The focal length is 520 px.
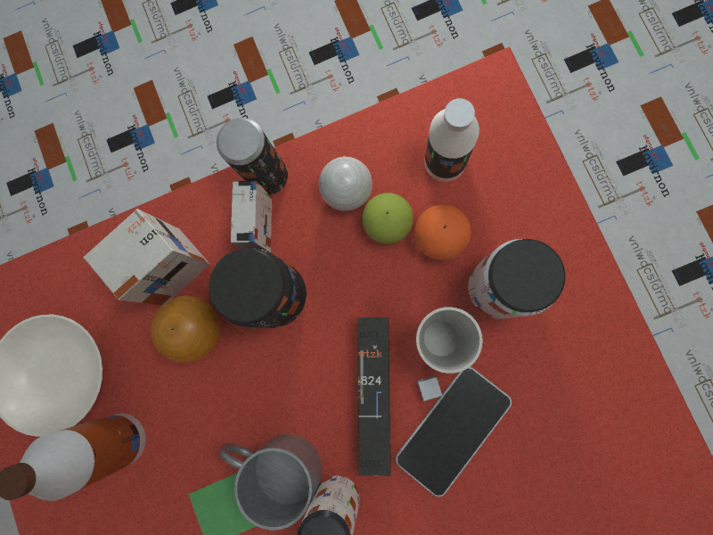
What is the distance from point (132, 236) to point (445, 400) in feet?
1.342

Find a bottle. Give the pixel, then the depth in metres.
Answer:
(74, 458), 0.527 metres

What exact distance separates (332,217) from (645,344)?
16.37 inches

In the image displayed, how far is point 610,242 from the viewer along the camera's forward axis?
1.321 meters

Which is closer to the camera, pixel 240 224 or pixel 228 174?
pixel 240 224

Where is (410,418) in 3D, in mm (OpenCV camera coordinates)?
(66, 186, 645)

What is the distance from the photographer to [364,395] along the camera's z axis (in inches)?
24.03

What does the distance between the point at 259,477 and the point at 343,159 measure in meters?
0.403

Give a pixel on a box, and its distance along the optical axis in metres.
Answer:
[373, 397], 0.609 metres

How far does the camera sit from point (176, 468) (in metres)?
0.658

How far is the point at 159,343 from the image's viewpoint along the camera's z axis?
61.0cm

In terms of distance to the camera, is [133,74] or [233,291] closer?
[233,291]

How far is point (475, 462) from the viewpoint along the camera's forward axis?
633 millimetres

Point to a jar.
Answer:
(517,279)

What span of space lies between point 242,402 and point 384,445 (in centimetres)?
18.9

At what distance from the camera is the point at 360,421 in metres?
0.607

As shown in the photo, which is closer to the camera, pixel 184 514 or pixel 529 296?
pixel 529 296

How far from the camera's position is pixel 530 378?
0.640 metres

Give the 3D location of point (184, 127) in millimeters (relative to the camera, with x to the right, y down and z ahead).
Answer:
(-475, -384, 1443)

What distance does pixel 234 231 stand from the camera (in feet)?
1.992
